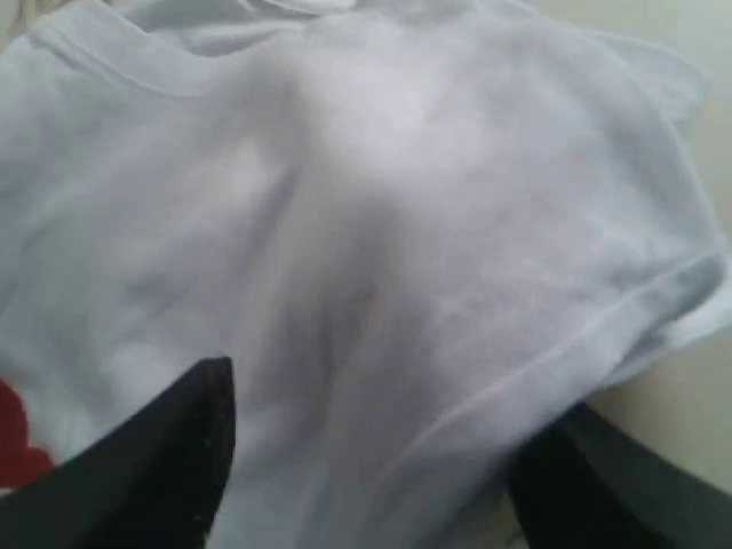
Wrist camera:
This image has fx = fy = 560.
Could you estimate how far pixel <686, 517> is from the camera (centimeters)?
About 6.4 cm

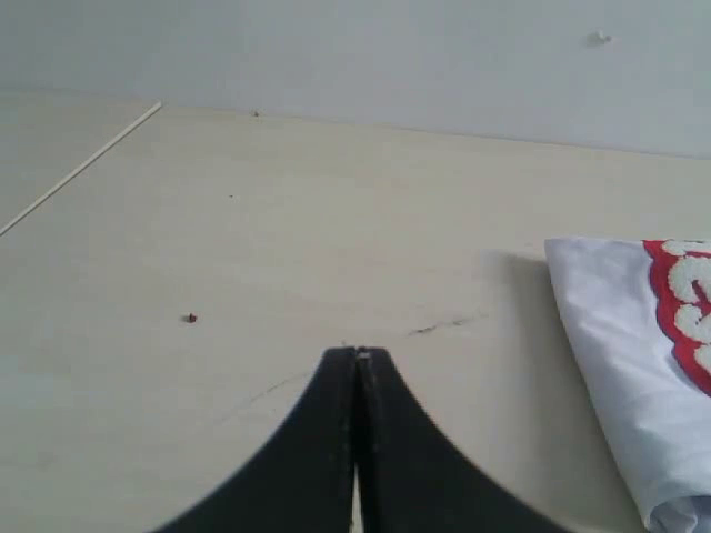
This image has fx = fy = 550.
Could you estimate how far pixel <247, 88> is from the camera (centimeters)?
About 67.4 cm

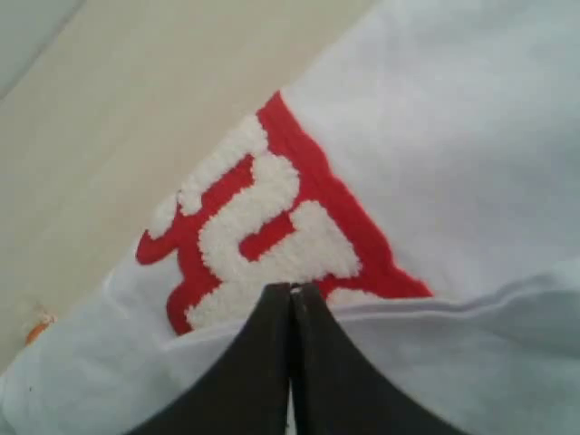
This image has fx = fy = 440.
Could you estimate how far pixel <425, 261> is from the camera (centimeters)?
About 16.0 cm

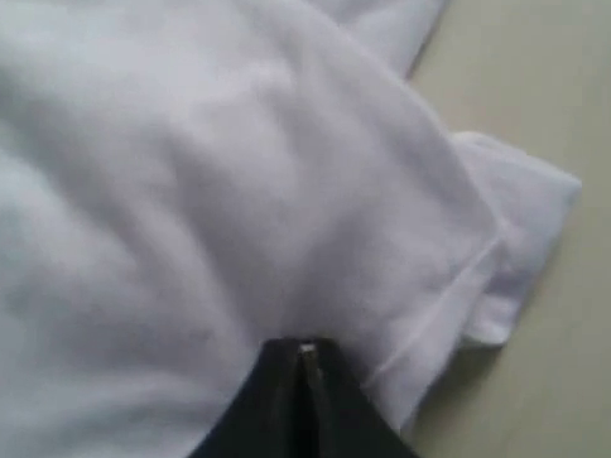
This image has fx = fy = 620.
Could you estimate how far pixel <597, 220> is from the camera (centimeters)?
About 13.9 cm

